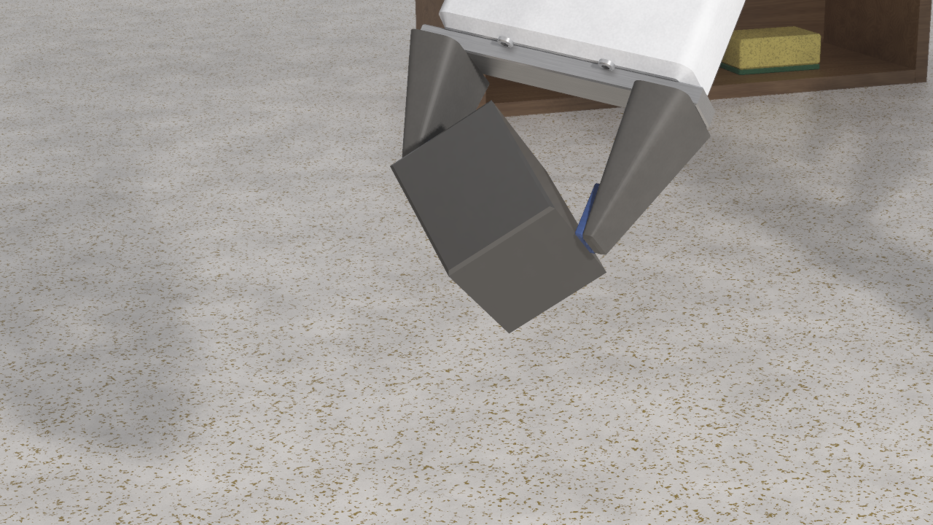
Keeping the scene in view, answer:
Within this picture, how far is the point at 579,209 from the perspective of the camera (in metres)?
1.324

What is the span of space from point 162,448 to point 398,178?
1.466 ft

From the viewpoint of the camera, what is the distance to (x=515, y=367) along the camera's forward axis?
3.215ft

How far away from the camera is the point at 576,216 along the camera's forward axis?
1.303m

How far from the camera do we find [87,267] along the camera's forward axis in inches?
47.02

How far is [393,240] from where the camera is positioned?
1248 millimetres

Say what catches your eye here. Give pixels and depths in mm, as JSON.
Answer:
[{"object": "block", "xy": [496, 219], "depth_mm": 450}]

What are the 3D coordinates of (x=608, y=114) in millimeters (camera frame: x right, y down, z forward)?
(146, -153, 1684)

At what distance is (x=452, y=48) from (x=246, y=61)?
1572 millimetres

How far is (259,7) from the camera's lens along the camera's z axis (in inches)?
97.95

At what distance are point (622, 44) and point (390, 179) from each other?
96.9 centimetres

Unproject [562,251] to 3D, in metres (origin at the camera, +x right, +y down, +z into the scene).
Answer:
(0.028, -0.003, 0.468)

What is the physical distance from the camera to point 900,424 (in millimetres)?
885

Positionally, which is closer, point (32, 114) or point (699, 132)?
point (699, 132)

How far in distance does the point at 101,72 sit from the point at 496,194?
1.598 m

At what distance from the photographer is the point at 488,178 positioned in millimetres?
456

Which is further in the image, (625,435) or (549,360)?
(549,360)

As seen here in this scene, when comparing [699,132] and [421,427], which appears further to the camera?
[421,427]
